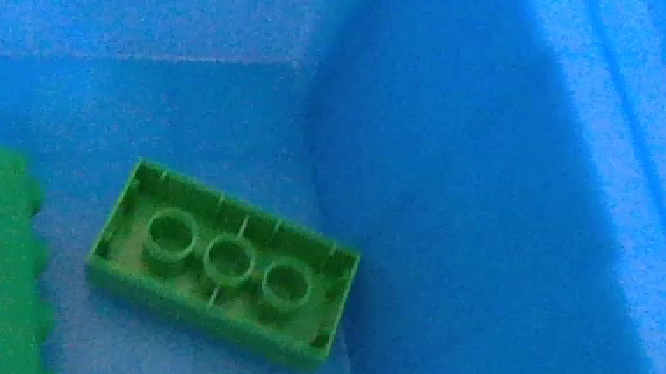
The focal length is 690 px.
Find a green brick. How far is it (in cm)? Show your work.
Pixel: (231, 269)
Endpoints: (109, 217), (339, 315)
Span in the image = √((339 - 109)² + (315 - 217)²) = 250 px
Physical span ≈ 6.4 cm
Distance from the camera = focal length × physical span / span in the image = 690 × 6.4 / 250 = 17.7 cm
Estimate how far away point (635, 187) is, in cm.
10.2
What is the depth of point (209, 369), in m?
0.182
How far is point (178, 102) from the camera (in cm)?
20.4
